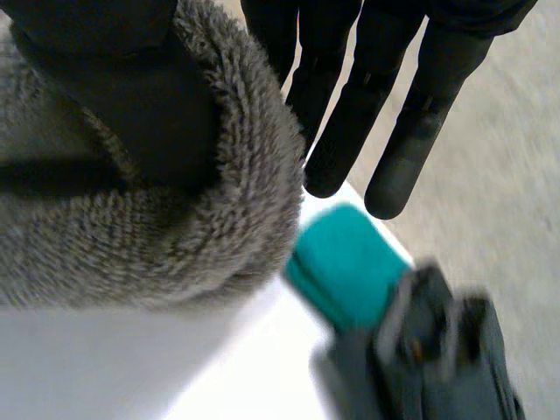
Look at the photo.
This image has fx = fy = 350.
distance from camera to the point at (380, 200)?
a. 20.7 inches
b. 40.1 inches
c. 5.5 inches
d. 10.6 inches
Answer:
c
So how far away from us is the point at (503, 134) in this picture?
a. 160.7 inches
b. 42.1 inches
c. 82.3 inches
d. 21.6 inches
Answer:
d
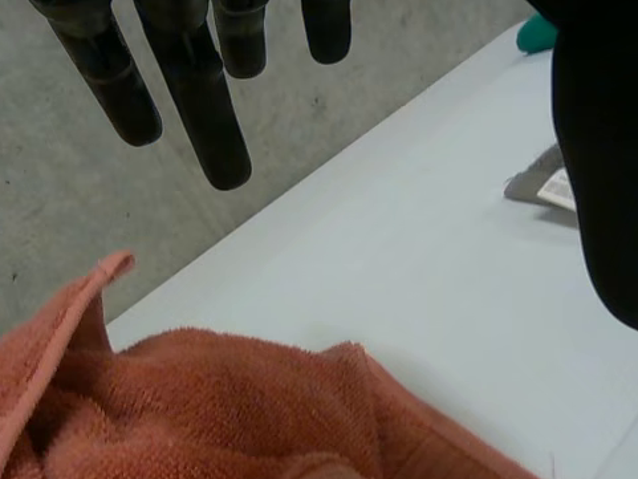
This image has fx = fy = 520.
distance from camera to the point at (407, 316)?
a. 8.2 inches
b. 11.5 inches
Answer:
b
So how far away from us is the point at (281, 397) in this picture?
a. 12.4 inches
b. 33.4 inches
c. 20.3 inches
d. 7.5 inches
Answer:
d
